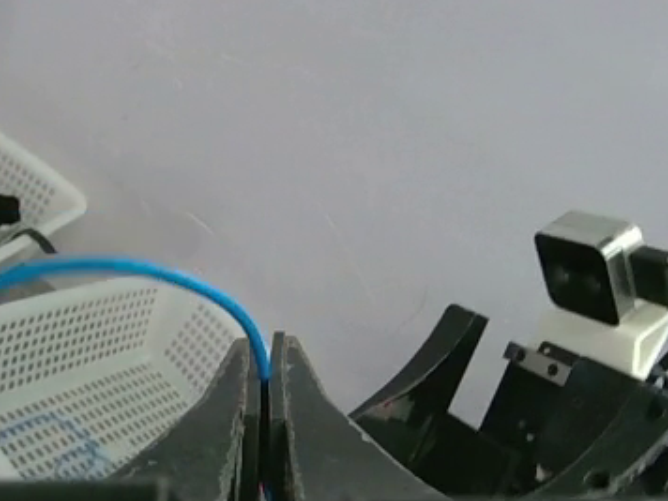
As seen in the photo, which lies farther from the camera: pixel (363, 276) or pixel (295, 402)? Format: JSON Answer: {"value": "pixel (363, 276)"}
Is the camera more than 10 inches away from pixel (394, 297)? Format: JSON Answer: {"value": true}
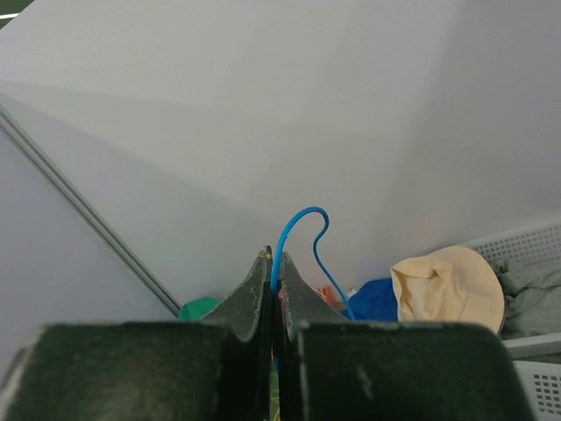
As seen in the photo, which lies farther from the camera: pixel (48, 25) or pixel (21, 133)? Format: JSON Answer: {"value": "pixel (21, 133)"}
Is the camera more than 50 inches away from pixel (373, 53)? Format: JSON Answer: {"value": false}
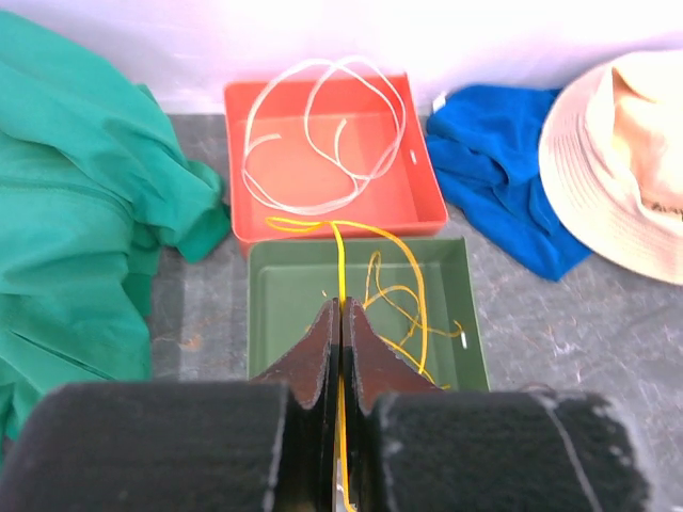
As seen in the photo, which lies farther from the camera: pixel (567, 242) or pixel (199, 190)? Format: JSON Answer: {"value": "pixel (567, 242)"}
Is the camera more than 10 inches away from pixel (603, 121)? Format: JSON Answer: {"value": true}
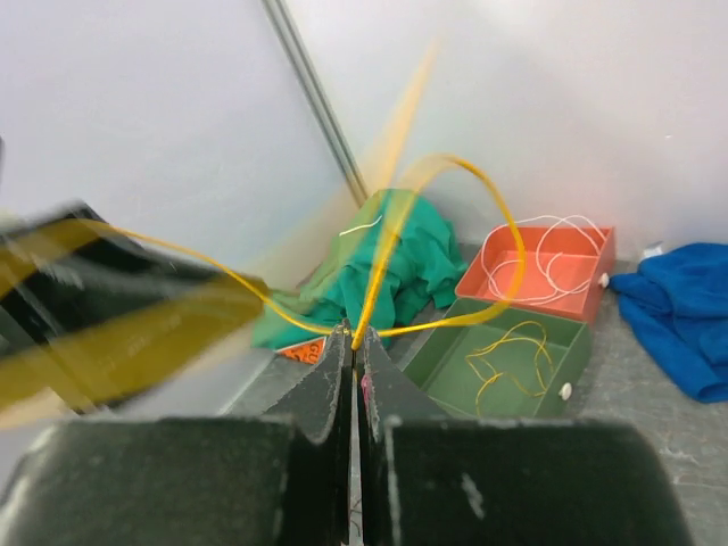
As seen in the photo, which lies farther from the camera: pixel (324, 114) or pixel (163, 71)? Format: JSON Answer: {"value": "pixel (324, 114)"}
Is the camera more than 20 inches away from pixel (482, 149)? Format: JSON Answer: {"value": true}
